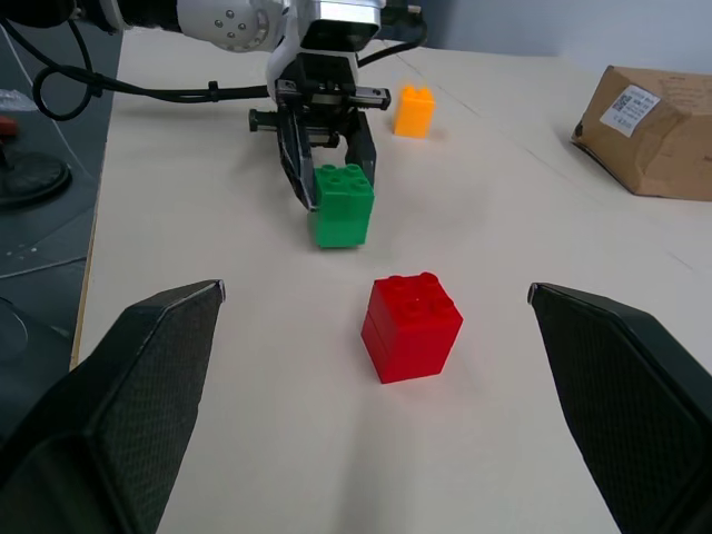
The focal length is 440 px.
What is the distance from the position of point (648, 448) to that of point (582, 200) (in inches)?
14.47

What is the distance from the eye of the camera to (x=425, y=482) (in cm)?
17.2

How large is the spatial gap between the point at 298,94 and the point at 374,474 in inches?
8.77

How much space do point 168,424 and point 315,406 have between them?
0.421 ft

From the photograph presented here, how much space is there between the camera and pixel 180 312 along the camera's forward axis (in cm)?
7.8

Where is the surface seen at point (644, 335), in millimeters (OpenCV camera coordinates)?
(46, 11, 68)

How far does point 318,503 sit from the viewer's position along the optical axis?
0.161 meters

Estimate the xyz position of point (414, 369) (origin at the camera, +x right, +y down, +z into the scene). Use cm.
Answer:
(2.9, 4.9, 20.5)

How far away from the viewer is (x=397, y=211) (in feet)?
1.059

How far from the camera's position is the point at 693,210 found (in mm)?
402

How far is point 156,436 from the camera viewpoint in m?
0.066

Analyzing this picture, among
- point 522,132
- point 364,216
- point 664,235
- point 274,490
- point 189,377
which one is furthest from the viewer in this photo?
point 522,132

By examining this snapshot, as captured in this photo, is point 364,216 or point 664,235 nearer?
point 364,216

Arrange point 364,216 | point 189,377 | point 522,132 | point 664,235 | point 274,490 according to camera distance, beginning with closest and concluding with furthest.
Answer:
1. point 189,377
2. point 274,490
3. point 364,216
4. point 664,235
5. point 522,132

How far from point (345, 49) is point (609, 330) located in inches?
10.25

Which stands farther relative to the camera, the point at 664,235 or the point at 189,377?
the point at 664,235

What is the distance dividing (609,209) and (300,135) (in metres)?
0.276

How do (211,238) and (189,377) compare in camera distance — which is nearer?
(189,377)

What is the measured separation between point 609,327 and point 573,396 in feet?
0.060

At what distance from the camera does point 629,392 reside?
6.7cm

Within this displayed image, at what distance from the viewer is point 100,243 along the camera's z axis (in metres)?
0.252

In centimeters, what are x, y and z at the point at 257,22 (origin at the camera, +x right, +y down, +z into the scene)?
(-7.0, -18.1, 32.6)

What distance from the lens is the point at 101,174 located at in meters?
0.305
